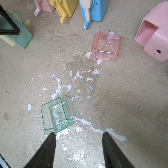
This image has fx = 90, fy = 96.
What's the camera depth reading for the green tray @ (55, 114), in centimetres? Just the number.
Answer:
22.5
Vertically, in the tool's frame, how far is it from the tool tip's line to the green pencil sharpener @ (23, 39), in centimetres?
Answer:
up: 7.2
Where is the green pencil sharpener @ (23, 39) left-right relative to the gripper fingers, and how far, in centimetres?
Answer:
left: 16.9
Quick one: depth of the green pencil sharpener @ (23, 39), in centimetres? Just the number.
Answer:
28.5
Find the left/right offset of the green tray @ (55, 114) relative to the tips of the gripper. Answer in centimetres.
Answer:
left: 5.5
